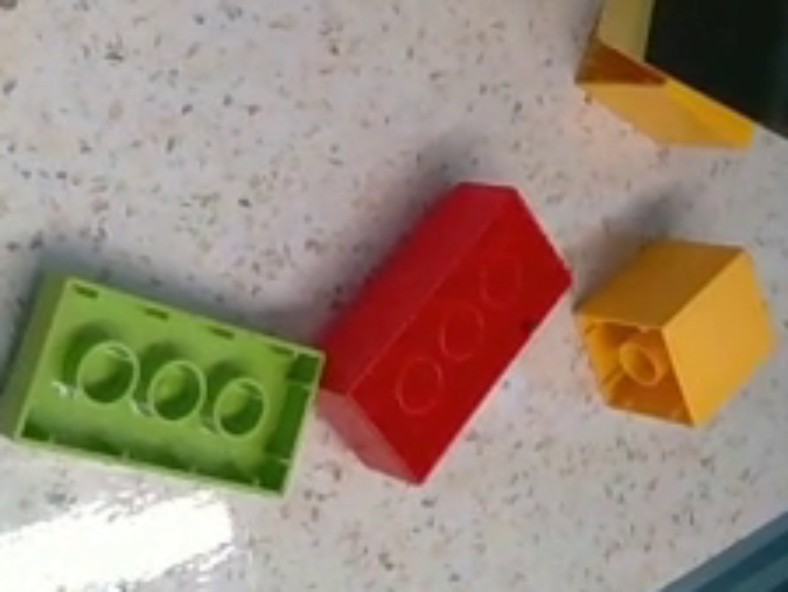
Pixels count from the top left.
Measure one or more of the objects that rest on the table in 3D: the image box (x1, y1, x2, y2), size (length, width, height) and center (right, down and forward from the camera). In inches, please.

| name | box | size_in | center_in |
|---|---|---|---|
| red toy brick | [319, 182, 571, 483] | [2.6, 1.3, 0.9] | [0.2, 0.2, 12.5] |

